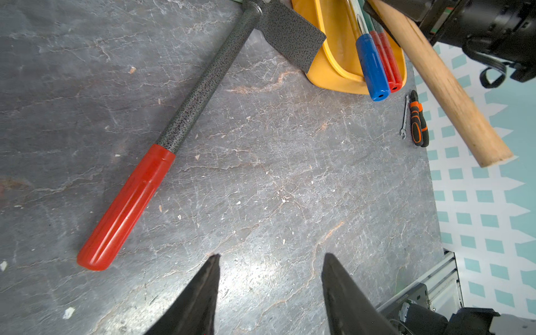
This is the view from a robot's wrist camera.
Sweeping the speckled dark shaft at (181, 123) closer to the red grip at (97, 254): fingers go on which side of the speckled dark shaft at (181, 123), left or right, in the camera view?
right
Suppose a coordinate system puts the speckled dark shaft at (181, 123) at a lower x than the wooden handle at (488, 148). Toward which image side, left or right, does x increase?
right
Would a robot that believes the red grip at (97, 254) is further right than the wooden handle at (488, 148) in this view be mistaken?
yes
